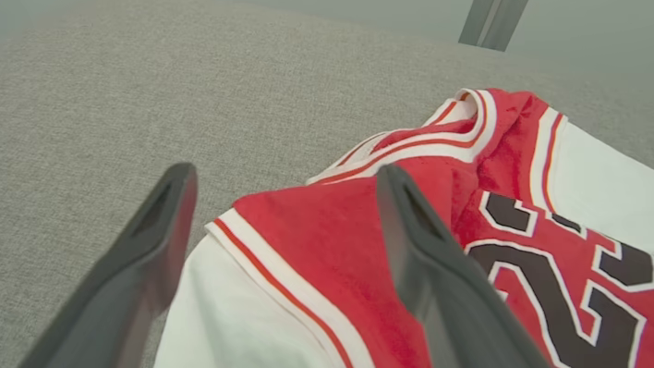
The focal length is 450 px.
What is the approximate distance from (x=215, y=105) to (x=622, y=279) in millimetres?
243

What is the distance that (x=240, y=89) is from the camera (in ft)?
1.054

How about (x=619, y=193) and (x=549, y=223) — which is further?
(x=619, y=193)

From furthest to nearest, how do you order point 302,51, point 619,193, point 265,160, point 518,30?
point 518,30 → point 302,51 → point 619,193 → point 265,160

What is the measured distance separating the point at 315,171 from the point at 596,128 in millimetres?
229

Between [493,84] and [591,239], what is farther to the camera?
[493,84]

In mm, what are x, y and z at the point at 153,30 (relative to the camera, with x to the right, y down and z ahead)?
(-155, -139, 382)

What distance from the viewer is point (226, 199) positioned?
0.241m

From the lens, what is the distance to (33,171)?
0.235 metres

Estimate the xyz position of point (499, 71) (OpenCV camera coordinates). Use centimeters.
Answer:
(15.3, -10.1, 41.7)

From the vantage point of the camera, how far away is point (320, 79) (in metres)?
0.348

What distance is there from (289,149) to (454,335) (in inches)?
8.48

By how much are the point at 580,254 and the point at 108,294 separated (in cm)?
21.2

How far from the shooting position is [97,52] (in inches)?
13.31

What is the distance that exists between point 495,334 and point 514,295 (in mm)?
143

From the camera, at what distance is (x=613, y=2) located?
0.718 m

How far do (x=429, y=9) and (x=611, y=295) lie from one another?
65.1 centimetres

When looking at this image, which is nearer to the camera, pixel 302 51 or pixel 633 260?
pixel 633 260

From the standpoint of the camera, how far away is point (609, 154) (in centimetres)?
32.1

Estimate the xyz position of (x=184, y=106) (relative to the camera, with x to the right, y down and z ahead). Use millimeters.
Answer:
(-97, -52, 294)

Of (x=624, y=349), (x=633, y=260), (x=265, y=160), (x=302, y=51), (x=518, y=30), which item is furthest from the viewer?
(x=518, y=30)

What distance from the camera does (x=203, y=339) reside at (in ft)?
0.590

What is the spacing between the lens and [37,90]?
0.290 meters
